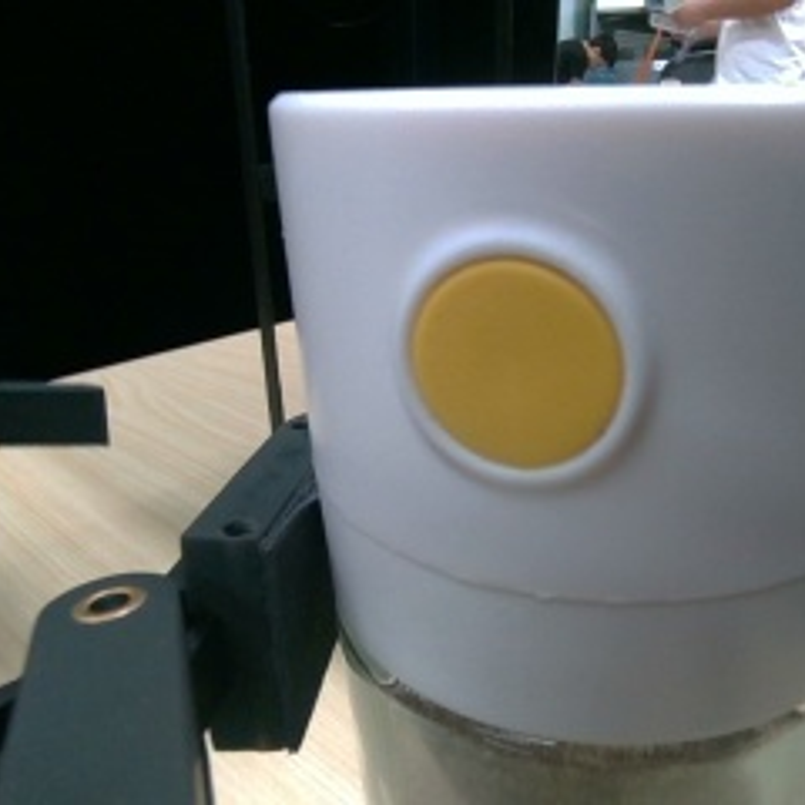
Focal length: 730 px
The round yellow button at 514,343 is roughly 0.017 meters across.
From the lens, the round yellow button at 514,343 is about 0.054 meters away.
